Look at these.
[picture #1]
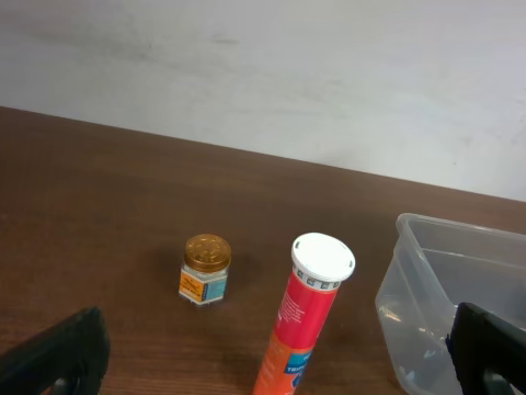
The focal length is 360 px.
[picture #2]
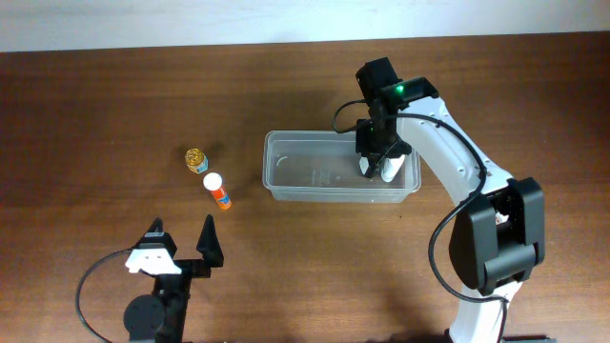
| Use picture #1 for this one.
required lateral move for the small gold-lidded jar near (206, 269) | Left |
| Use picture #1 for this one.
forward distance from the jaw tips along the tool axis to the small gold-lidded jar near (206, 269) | 16.6 cm |
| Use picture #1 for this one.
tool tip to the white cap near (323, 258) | 8.8 cm |
